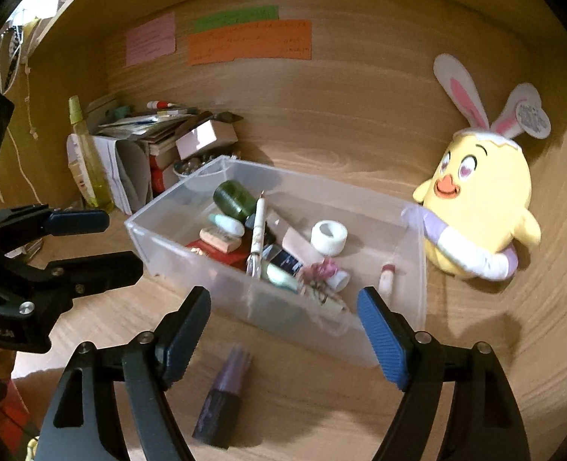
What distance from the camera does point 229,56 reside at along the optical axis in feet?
0.923

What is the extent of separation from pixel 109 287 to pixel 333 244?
0.702ft

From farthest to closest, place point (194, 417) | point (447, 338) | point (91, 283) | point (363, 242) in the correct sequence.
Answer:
point (363, 242) → point (447, 338) → point (194, 417) → point (91, 283)

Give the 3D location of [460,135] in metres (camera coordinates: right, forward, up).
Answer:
(0.205, 0.194, 0.110)

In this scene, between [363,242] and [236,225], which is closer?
[236,225]

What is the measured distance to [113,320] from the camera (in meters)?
0.183

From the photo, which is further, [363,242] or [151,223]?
[363,242]

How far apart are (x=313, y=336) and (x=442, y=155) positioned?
1.010ft

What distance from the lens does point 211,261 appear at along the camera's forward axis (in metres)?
0.160

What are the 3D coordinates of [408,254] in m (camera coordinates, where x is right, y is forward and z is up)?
(0.125, 0.208, -0.024)

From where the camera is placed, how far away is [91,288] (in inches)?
3.03

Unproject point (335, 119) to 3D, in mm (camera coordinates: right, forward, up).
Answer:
(76, 304, 161)

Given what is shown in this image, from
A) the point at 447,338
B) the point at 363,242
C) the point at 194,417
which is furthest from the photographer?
the point at 363,242

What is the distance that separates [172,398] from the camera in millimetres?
136

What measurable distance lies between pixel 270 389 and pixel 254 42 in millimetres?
419

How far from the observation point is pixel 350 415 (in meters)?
0.132

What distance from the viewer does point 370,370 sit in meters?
0.161

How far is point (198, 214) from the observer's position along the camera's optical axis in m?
0.280

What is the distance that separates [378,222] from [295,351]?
0.170 metres

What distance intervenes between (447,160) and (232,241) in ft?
0.859

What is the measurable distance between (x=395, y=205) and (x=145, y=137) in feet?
1.140

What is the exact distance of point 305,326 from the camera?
0.155m

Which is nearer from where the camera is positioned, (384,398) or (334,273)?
(384,398)
